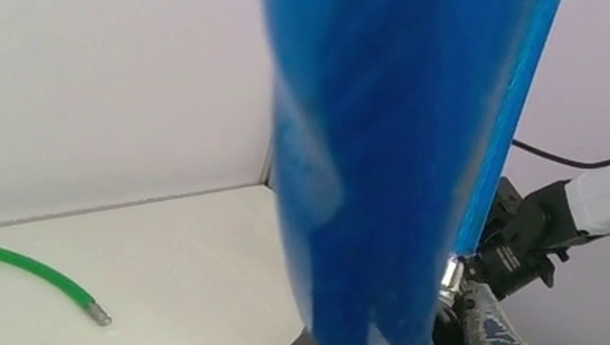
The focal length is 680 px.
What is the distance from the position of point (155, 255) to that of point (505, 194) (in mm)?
429

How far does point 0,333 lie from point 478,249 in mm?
456

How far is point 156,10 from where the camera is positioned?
2.917ft

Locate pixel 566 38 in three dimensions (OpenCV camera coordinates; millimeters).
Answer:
(345, -178, 860)

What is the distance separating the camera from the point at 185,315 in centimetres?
75.6

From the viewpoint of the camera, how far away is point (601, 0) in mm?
826

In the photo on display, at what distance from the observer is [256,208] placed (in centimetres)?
105.4

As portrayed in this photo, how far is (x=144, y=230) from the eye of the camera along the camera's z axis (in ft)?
2.971

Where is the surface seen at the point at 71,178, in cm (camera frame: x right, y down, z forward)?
(-28.4, 1.0, 90.4)

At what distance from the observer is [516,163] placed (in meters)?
0.919

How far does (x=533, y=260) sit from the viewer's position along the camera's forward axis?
626 millimetres

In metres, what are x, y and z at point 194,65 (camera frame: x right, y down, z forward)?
(-0.144, -0.144, 0.971)

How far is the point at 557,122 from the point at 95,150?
600 millimetres

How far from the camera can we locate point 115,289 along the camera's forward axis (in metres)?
0.772

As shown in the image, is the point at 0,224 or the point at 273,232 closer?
the point at 0,224

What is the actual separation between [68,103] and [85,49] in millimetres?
67

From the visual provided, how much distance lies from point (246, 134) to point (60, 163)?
0.308 meters

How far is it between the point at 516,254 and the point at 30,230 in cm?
55.4

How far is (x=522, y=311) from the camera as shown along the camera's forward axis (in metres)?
0.929
